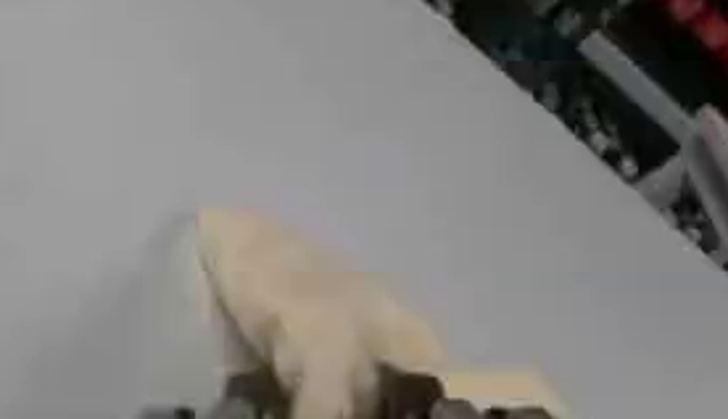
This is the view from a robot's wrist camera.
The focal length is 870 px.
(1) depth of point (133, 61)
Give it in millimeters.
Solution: 288 millimeters
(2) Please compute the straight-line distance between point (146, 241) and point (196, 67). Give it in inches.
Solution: 4.0 inches
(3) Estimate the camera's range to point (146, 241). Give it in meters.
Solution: 0.238 meters
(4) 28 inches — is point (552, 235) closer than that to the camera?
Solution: yes
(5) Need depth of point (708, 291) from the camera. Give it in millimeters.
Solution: 633 millimeters
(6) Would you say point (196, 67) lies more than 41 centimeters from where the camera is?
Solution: no
